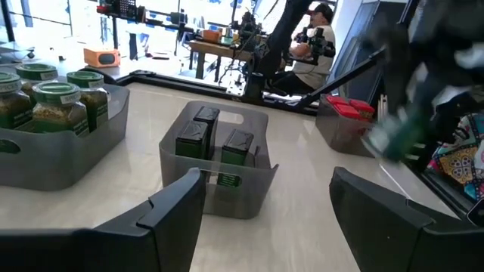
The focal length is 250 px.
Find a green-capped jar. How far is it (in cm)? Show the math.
Pixel: (88, 79)
Edges: (82, 71), (104, 122)
Span in pixels = √((104 - 82)² + (122 - 71)²) = 56 px
Actual span ≈ 10.0 cm
Distance = focal length · actual span / span in pixels = 250 · 10.0 / 56 = 44.6 cm
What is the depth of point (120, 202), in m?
0.339
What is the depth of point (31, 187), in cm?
32.3
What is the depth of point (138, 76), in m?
0.908
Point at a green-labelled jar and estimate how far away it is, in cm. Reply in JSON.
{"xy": [35, 72], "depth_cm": 35.9}
